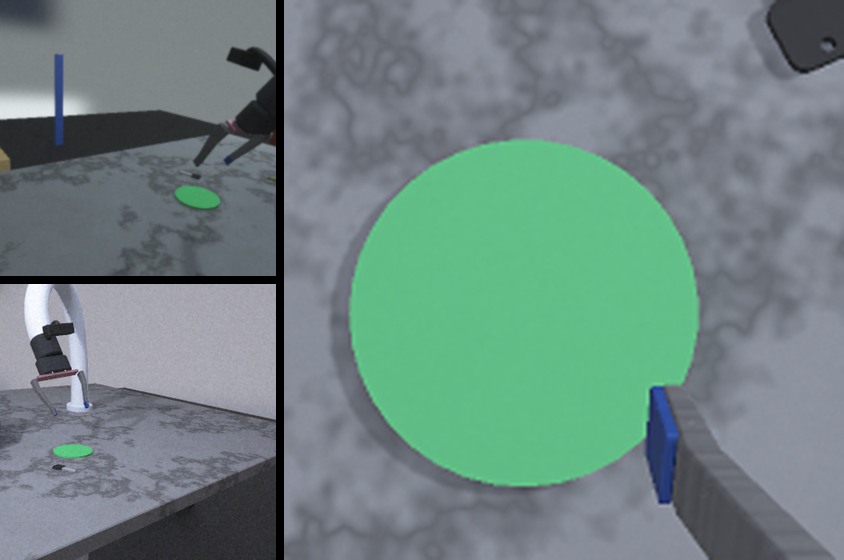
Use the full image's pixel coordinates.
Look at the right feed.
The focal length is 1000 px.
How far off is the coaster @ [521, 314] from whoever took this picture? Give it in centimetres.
25.8 cm
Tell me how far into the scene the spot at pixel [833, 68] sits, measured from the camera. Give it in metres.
0.271 m
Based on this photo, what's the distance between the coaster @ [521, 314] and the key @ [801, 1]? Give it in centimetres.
11.2 cm
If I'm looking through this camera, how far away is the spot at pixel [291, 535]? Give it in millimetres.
255 mm
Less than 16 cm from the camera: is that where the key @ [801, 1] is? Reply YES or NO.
NO
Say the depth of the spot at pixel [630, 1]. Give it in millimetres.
275 mm
